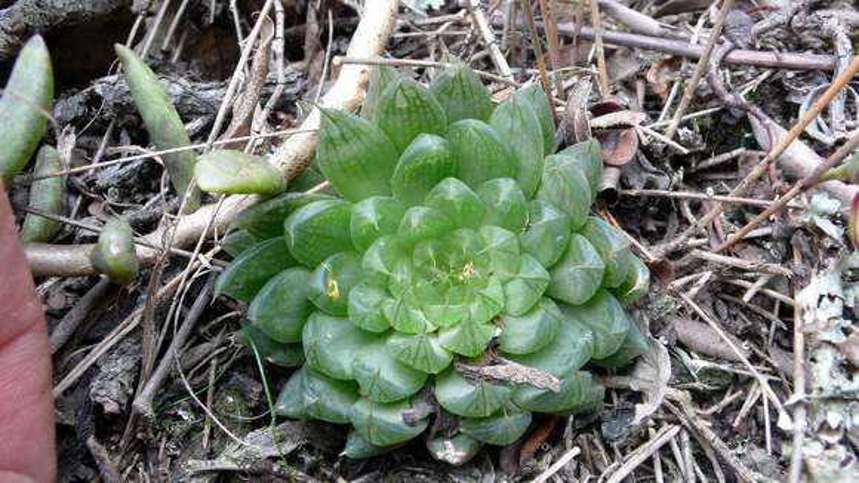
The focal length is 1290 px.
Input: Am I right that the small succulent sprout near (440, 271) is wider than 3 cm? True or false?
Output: true
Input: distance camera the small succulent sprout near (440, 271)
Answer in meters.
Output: 0.219 m or so.
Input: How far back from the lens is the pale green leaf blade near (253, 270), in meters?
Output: Looks like 0.213 m.
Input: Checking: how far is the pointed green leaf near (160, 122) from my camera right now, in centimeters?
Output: 22.9 cm, roughly.
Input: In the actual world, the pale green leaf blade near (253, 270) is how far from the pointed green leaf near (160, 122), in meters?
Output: Roughly 0.036 m.
